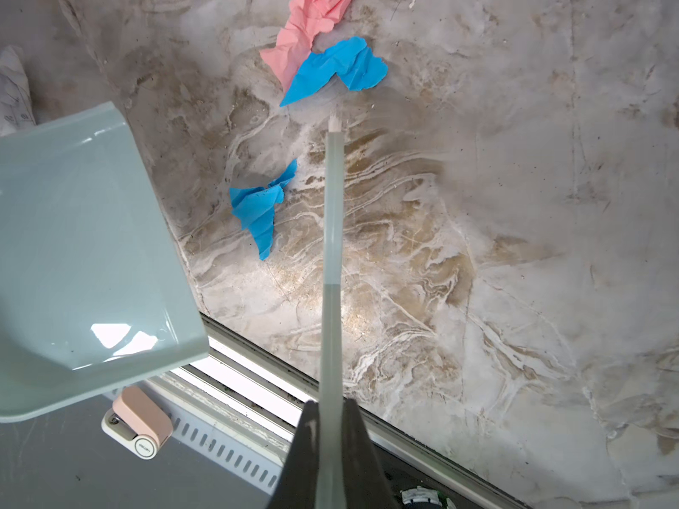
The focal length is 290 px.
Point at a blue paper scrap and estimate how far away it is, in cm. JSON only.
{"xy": [253, 202], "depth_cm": 23.9}
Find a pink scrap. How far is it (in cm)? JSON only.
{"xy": [292, 45], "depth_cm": 21.7}
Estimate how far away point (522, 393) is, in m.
0.263
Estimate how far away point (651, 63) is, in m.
0.205
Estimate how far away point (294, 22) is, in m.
0.216
